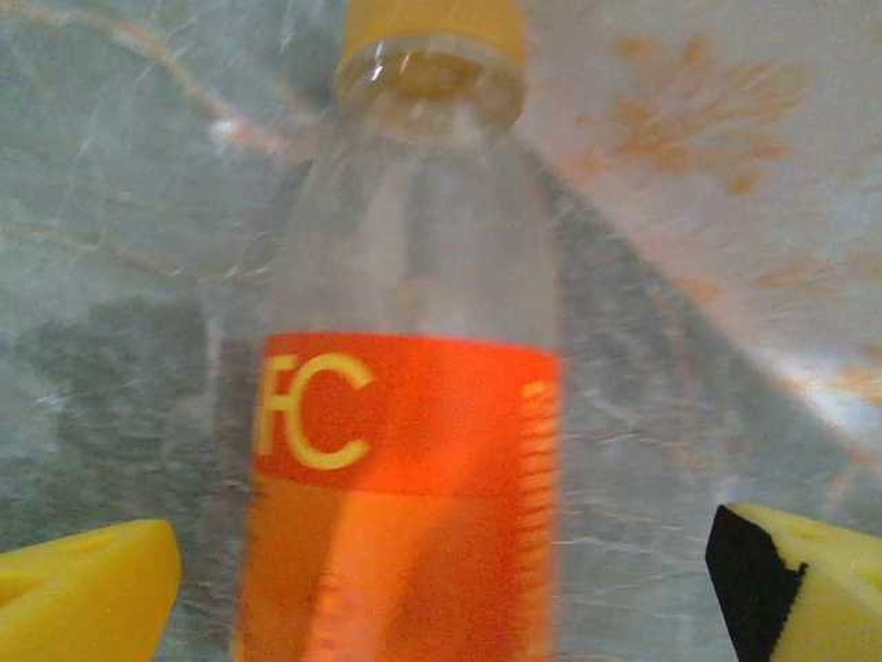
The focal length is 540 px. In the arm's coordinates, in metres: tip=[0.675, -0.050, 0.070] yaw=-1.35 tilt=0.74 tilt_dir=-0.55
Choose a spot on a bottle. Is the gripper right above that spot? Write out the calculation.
Bottle: pixel (403, 516)
Going straight down, the gripper lands at: (441, 533)
Offset right in the picture ≈ -0.011 m
Offset up in the picture ≈ 0.006 m
Picture right, in the arm's axes = (cos(yaw), sin(yaw)) = (cos(-1.35), sin(-1.35)) = (0.219, -0.976)
Picture up, in the arm's axes = (-sin(yaw), cos(yaw)) = (0.976, 0.219)
Move = offset right × picture right + offset up × picture up = -0.011 × (0.219, -0.976) + 0.006 × (0.976, 0.219) = (0.003, 0.012) m
New position = tip + move = (0.675, -0.050) + (0.003, 0.012) = (0.678, -0.038) m
Length of the move = √(0.003² + 0.012²) = 0.012 m
Lined up (within 0.02 m)? 0.012 < 0.02, so yes
